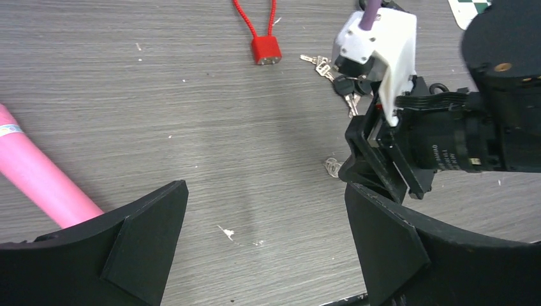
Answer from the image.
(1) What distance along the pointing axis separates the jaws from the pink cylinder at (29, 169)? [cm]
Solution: That'd be 6.6 cm.
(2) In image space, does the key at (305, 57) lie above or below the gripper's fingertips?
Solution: In the picture, the key at (305, 57) is above the gripper's fingertips.
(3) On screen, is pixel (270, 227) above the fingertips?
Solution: No.
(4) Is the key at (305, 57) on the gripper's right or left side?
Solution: For the key at (305, 57), it's right.
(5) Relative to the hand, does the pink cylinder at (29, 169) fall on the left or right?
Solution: It's left for the pink cylinder at (29, 169).
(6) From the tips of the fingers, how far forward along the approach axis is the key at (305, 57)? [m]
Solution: 0.270 m.
